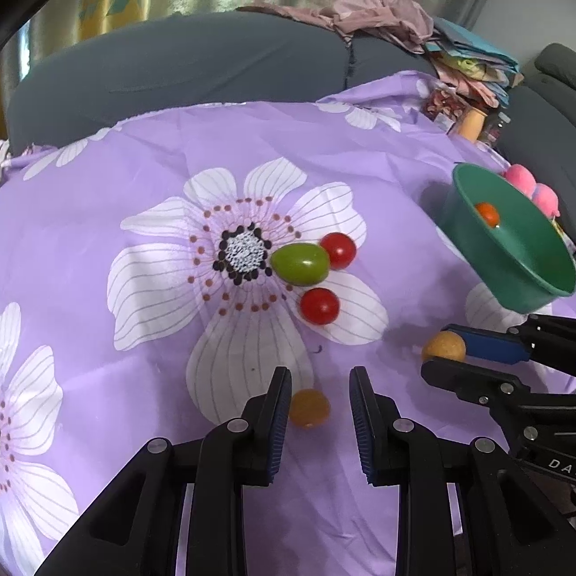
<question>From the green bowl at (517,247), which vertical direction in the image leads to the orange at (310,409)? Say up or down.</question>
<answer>down</answer>
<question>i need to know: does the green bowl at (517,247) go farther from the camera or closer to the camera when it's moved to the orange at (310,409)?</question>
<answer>closer</answer>
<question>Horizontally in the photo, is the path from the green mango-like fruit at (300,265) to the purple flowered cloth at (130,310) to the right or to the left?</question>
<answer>left</answer>
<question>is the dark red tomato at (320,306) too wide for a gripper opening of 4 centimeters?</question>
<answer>No</answer>
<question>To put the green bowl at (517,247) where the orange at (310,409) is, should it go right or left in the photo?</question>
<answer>left</answer>
